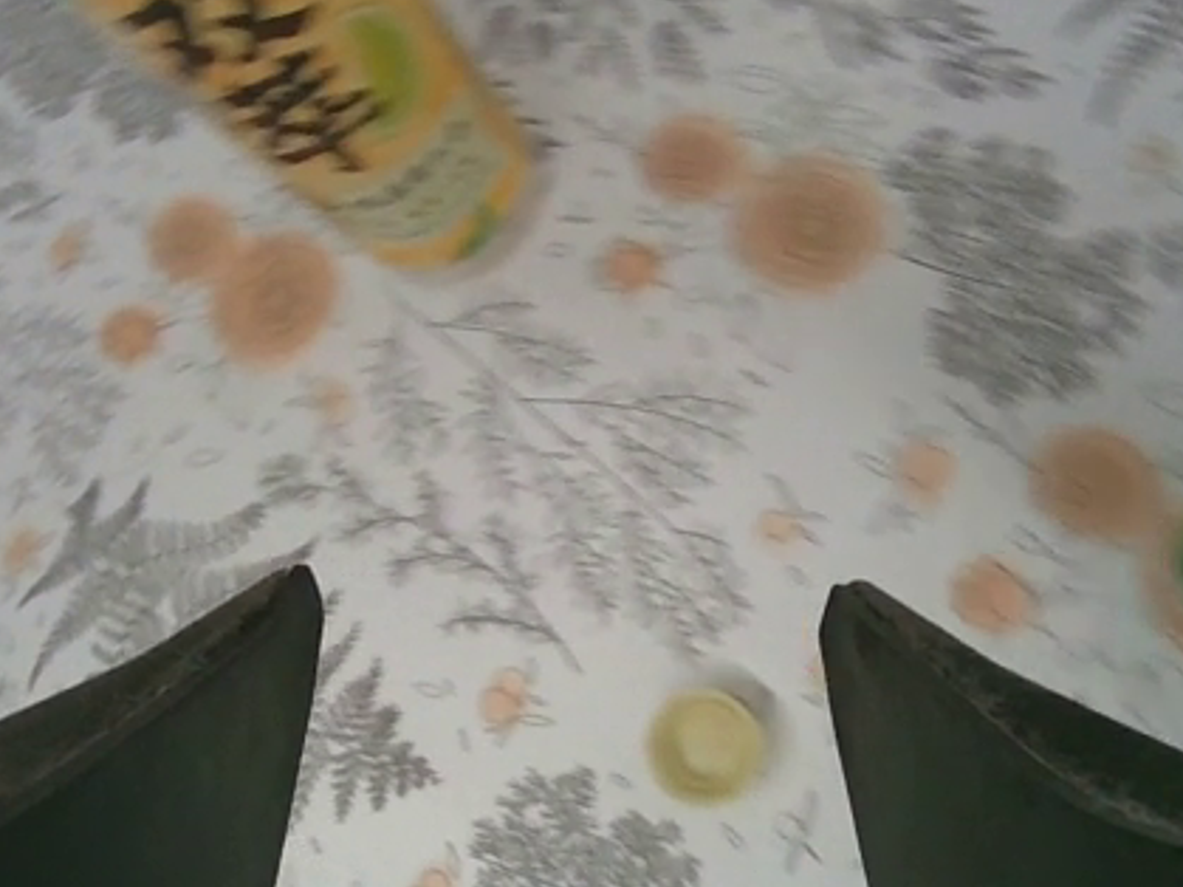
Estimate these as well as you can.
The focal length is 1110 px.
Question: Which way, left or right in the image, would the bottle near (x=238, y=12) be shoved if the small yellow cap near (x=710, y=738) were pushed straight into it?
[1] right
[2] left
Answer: 2

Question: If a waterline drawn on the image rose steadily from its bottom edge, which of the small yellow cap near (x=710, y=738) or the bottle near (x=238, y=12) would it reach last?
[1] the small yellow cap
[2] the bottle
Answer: 2

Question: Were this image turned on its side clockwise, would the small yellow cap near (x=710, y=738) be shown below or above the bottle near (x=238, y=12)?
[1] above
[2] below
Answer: 2

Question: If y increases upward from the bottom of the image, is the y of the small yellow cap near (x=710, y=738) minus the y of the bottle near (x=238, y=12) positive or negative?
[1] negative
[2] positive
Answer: 1

